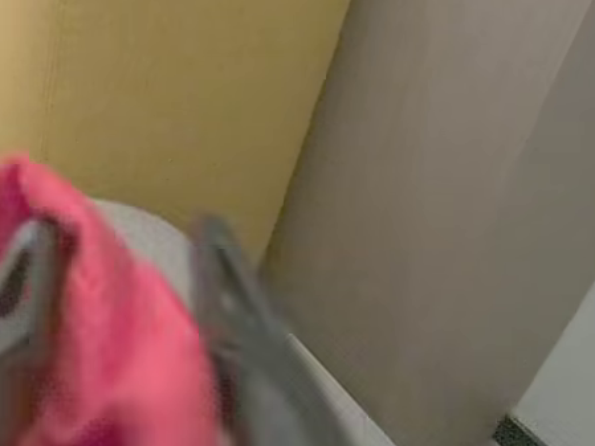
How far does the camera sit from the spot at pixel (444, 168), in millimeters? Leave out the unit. 608
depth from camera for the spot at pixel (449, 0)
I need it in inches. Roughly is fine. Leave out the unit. 23
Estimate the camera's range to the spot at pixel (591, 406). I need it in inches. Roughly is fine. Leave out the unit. 33
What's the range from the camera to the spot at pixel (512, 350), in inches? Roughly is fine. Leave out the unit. 31
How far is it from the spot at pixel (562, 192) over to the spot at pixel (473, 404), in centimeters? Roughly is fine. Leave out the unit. 29
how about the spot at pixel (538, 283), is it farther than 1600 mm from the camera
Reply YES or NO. NO.
